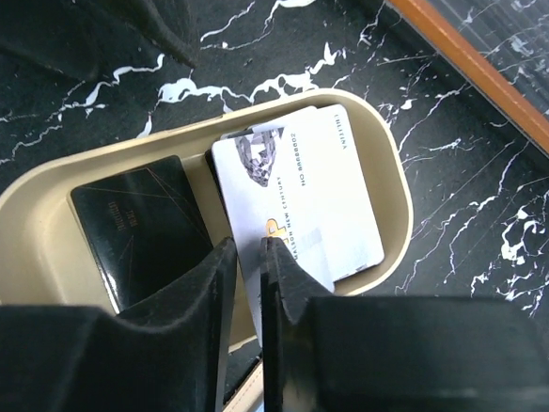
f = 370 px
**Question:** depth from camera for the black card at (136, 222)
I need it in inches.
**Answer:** 7.2 inches.

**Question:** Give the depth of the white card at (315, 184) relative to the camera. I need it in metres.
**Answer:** 0.182 metres.

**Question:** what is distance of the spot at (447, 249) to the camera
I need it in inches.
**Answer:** 10.0 inches.

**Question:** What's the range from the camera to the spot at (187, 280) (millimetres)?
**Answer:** 95 millimetres.

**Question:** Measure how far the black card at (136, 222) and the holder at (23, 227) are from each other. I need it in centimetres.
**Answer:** 4.8 centimetres.

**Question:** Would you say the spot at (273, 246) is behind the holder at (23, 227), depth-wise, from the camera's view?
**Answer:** No.

